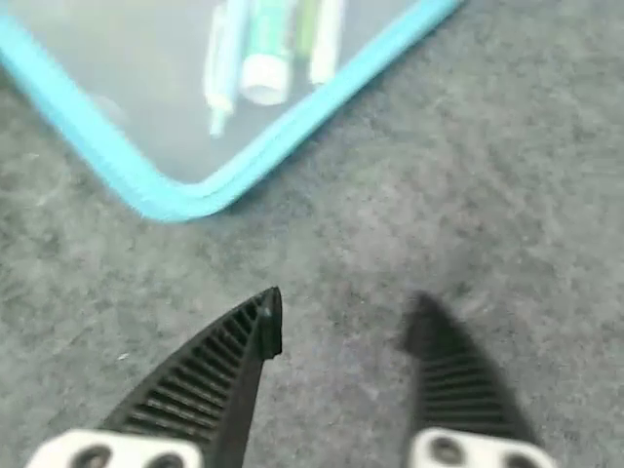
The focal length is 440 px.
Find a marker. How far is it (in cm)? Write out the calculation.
Pixel: (326, 51)
Opposite edges: (315, 39), (340, 44)
Size in pixels = sqrt((340 - 315)^2 + (44 - 39)^2) = 25 px
True size: about 1.2 cm
Depth = focal length * true size / size in pixels = 440 * 1.2 / 25 = 21.1 cm
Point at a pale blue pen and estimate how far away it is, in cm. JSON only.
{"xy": [230, 15], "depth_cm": 20.0}
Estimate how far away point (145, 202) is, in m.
0.18
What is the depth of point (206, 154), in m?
0.19
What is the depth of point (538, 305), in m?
0.21
